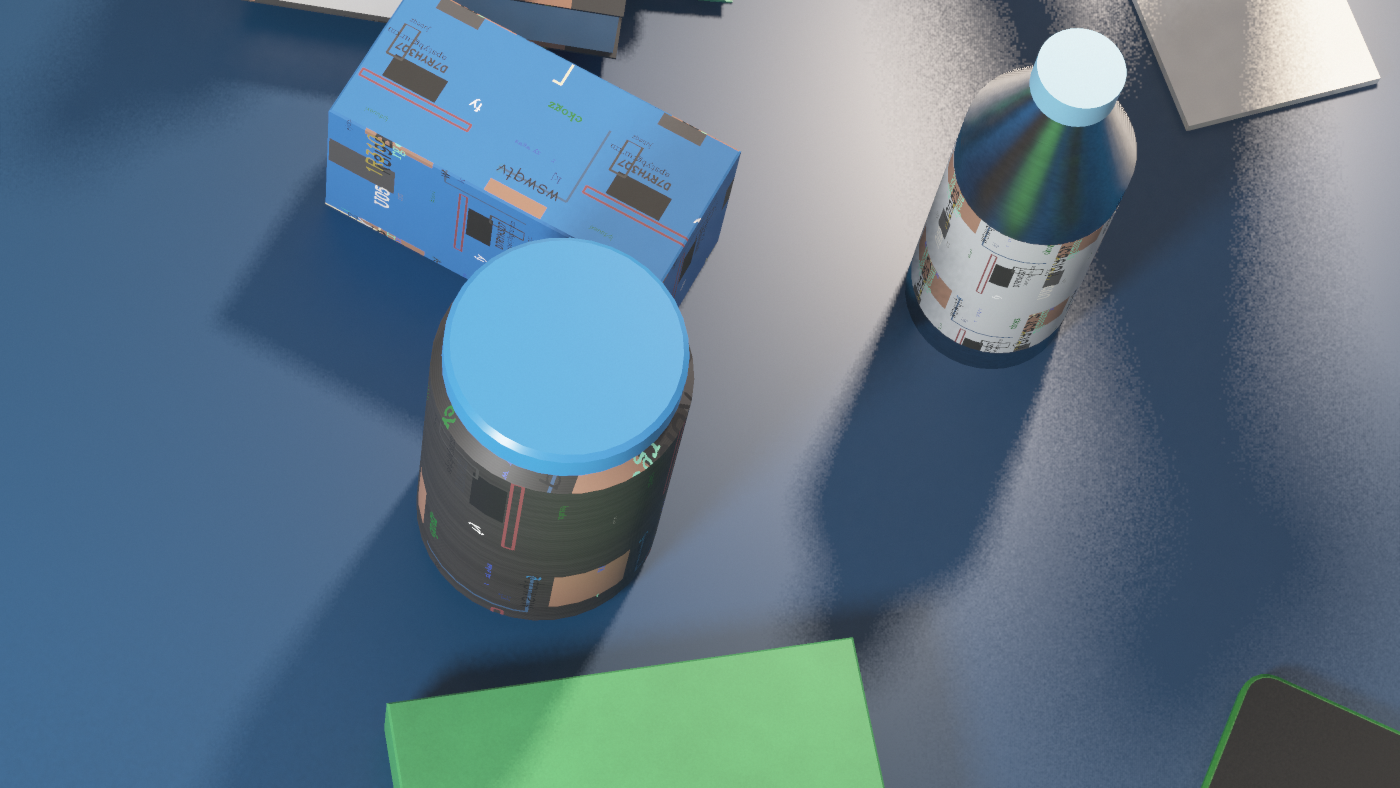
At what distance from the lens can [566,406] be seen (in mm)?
1179

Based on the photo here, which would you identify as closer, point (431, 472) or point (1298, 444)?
point (431, 472)

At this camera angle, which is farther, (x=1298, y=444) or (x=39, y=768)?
(x=1298, y=444)

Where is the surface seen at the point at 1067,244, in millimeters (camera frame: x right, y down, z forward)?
(127, -52, 1268)

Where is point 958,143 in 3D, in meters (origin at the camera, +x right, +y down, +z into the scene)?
(0.089, -0.086, 1.268)

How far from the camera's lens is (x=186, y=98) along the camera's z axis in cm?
137.1

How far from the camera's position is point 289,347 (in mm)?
1336

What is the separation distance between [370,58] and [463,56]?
0.108 feet

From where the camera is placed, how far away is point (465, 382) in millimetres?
1178

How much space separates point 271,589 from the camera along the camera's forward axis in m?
1.298

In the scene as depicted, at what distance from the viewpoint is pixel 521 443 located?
1.172 metres

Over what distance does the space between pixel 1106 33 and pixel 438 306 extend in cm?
28.6

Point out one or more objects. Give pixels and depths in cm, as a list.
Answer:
- bottle (1023, 204): 124.7 cm
- box (516, 152): 129.3 cm

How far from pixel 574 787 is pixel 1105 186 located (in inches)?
10.73

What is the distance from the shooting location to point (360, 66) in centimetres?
130.0

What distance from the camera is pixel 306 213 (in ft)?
4.454

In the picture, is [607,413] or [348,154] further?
[348,154]

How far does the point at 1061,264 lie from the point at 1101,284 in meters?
0.101
